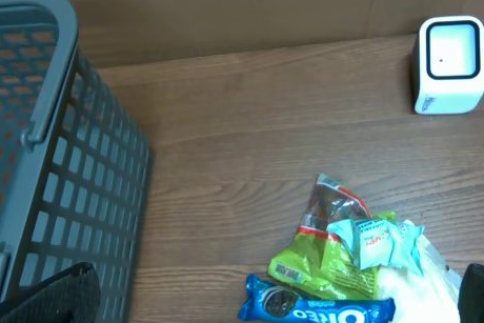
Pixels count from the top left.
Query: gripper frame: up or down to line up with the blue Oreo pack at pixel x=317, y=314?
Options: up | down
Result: down
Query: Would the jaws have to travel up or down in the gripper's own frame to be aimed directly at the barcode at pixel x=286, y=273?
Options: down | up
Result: down
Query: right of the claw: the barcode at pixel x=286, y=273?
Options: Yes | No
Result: Yes
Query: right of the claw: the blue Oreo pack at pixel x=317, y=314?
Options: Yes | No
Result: Yes
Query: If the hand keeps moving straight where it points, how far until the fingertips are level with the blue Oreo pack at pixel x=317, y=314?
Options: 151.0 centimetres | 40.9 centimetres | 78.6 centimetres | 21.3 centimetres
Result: 21.3 centimetres
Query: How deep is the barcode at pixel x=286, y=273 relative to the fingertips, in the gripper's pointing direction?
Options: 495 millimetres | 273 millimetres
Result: 273 millimetres
